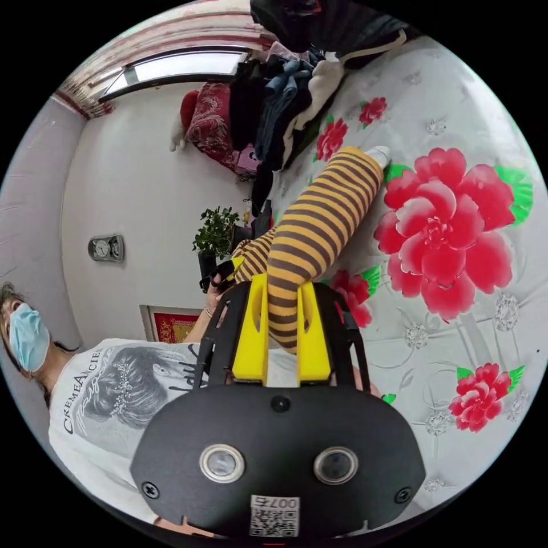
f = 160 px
> how much farther is the point at column 209, row 213 compared to the point at column 289, row 155
(in centimeters)
Roughly 56.0 cm.
> Is the point at column 146, row 289 more in the foreground than the point at column 181, row 313?
Yep.
> Quick sanity check: the point at column 196, row 182 more than 200 cm out from the camera?
Nope.
> i need the depth for the point at column 336, row 343
(in centimeters)
Roughly 6.8 cm.
> Does the gap between the lens and the point at column 309, row 173 exceed 20 cm?
Yep.
